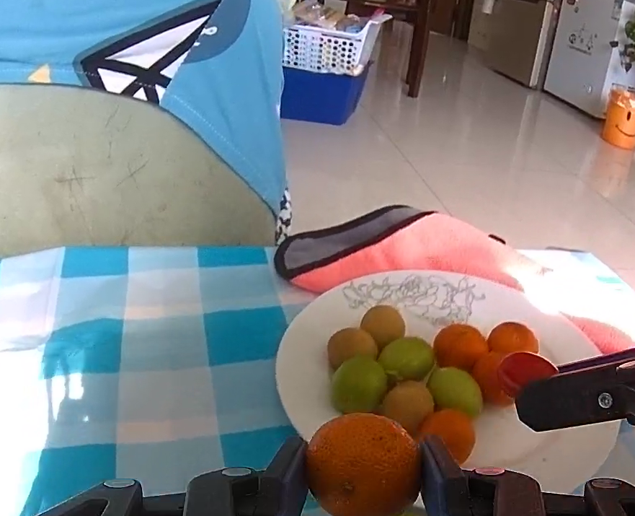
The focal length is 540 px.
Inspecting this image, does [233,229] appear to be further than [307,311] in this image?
Yes

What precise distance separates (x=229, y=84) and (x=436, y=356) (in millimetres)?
245

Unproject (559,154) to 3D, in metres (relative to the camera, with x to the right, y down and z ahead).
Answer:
(0.911, -0.416, 1.886)

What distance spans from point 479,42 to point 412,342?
12.905 feet

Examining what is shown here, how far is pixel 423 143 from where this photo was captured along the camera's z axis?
176.2 centimetres

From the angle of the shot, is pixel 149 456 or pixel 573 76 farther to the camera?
pixel 573 76

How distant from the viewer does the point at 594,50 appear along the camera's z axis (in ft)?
7.837

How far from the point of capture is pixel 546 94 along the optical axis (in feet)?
9.436

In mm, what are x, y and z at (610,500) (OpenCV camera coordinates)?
(52, 43, 79)

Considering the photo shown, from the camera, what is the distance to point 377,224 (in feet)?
1.441

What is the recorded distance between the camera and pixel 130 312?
362mm

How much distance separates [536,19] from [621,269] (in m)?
2.233

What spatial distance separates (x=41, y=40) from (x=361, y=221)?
11.62 inches

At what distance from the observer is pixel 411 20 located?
7.387 ft

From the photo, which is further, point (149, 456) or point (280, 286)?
point (280, 286)

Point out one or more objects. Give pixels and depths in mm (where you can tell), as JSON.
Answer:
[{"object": "blue checked tablecloth", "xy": [115, 369], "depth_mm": 310}, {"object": "white plate", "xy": [555, 434]}]

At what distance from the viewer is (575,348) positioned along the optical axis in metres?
0.319

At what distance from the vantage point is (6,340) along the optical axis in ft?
1.079
